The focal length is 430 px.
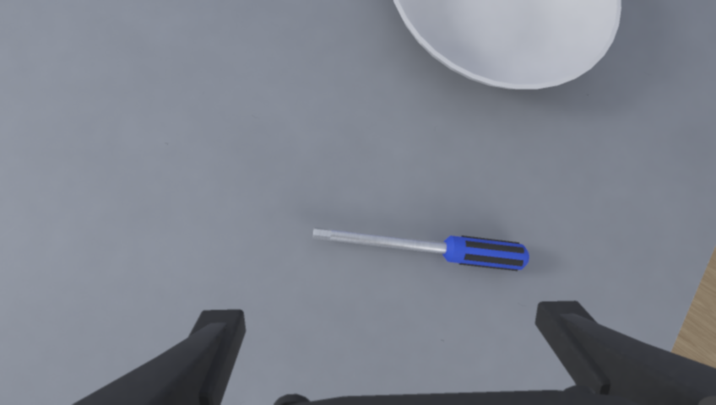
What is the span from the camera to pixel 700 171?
0.985 ft

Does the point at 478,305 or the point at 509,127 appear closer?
the point at 478,305

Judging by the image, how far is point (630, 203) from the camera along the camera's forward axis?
0.287m

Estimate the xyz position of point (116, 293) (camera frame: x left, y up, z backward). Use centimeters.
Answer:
(13.1, -4.9, -23.3)

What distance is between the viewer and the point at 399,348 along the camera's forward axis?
0.805ft

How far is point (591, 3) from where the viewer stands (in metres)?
0.297

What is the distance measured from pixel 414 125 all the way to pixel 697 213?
0.664 feet

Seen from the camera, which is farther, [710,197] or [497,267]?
[710,197]

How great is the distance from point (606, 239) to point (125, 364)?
0.295 metres

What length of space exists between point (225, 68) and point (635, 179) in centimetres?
28.2

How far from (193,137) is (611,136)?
278 millimetres

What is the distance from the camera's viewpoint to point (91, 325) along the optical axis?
0.748 ft

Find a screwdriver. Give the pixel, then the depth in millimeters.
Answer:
(448,248), 249 millimeters

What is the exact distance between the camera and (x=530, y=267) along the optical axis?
0.267m

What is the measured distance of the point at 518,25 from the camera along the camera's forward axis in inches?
12.00

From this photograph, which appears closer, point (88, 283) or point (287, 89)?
point (88, 283)

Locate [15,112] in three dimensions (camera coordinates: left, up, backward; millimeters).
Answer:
(199, 52, -249)

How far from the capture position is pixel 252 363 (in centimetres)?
23.4
